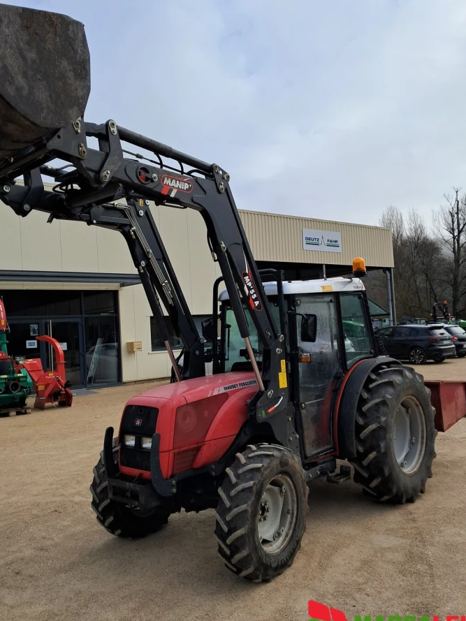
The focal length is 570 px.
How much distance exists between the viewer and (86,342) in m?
16.7

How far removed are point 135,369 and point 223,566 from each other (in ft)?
44.0

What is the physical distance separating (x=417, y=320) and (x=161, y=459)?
26.9 metres

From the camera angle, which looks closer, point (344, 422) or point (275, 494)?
point (275, 494)

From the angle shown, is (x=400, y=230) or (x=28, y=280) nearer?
(x=28, y=280)

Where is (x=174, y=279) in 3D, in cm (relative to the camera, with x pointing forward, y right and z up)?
(515, -53, 29)

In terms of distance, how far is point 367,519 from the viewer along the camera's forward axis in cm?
509

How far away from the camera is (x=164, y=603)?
376 centimetres

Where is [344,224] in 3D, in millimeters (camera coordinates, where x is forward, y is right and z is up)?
(25327, 4984, 3834)

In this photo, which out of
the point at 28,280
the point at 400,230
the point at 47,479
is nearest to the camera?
the point at 47,479

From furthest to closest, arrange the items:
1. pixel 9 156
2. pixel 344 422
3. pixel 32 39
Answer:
pixel 344 422 > pixel 9 156 > pixel 32 39

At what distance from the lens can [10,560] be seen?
461 centimetres

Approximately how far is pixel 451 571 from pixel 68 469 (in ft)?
16.5

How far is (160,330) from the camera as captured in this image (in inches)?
202

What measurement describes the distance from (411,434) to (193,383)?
8.59 feet

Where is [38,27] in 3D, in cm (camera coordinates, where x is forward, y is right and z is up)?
(228, -79, 115)

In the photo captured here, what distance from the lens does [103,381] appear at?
1697 centimetres

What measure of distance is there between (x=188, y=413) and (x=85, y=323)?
13221 mm

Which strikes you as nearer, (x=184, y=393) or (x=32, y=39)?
(x=32, y=39)

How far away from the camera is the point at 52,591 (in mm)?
4037

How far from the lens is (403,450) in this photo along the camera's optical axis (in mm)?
5798

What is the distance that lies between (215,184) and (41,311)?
12635 millimetres

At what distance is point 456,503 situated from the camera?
535cm
